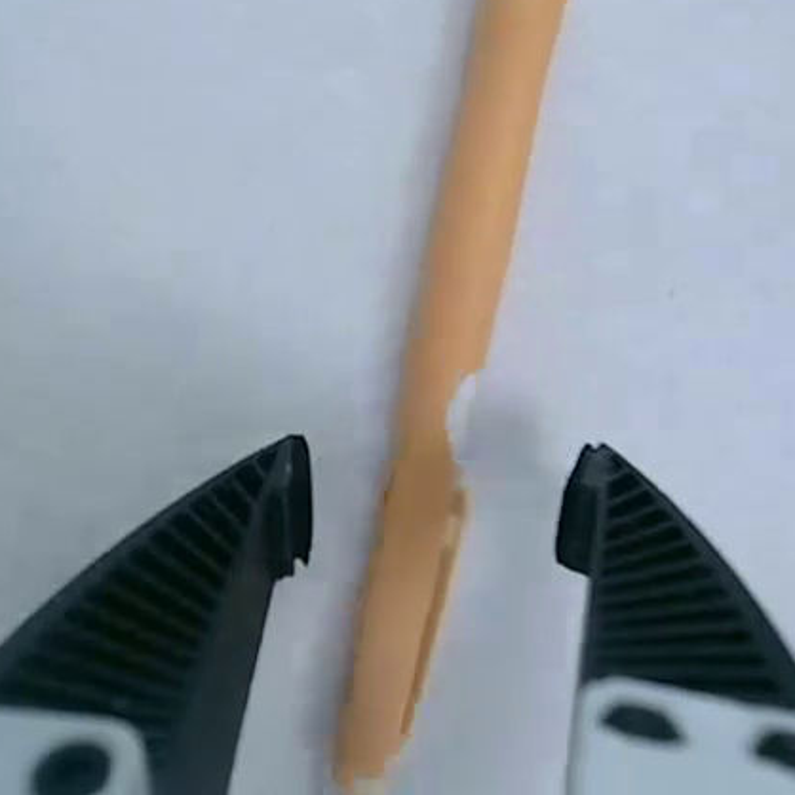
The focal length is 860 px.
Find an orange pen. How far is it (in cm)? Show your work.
Location: (520, 10)
Edges: (411, 328), (487, 343)
Apparent size = √((487 − 411)² + (343 − 328)²) = 77 px
Real size ≈ 1.4 cm
Depth = focal length × real size ÷ apparent size = 860 × 1.4 ÷ 77 = 15.6 cm
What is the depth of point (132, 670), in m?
0.084
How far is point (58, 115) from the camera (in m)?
0.146
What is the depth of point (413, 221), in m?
0.158
